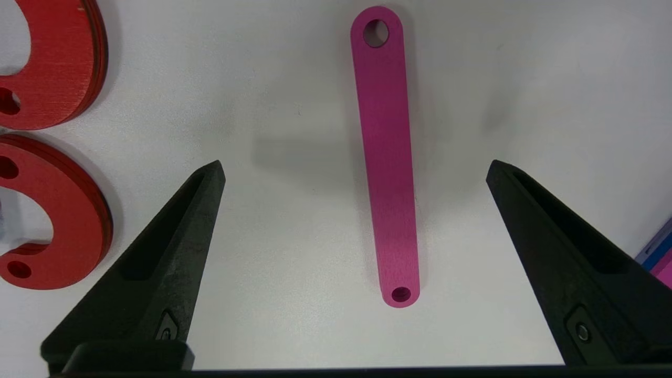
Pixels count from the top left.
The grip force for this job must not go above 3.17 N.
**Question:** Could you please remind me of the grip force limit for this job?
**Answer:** The grip force limit for this job is 3.17 N.

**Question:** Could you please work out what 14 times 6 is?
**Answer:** 14 times 6 is 84.

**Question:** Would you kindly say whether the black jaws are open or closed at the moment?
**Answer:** The black jaws are open, with a wide gap between them.

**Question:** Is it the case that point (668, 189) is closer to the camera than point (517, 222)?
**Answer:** no

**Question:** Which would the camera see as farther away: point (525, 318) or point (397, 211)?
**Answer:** point (525, 318)

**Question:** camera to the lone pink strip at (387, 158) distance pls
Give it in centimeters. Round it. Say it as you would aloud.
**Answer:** thirteen centimetres

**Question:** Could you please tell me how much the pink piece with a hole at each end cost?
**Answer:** Sorry, the photo can't show that.

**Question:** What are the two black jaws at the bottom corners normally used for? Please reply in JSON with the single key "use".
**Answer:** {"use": "gripping and holding objects"}

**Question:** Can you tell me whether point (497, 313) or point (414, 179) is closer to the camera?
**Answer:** point (414, 179)

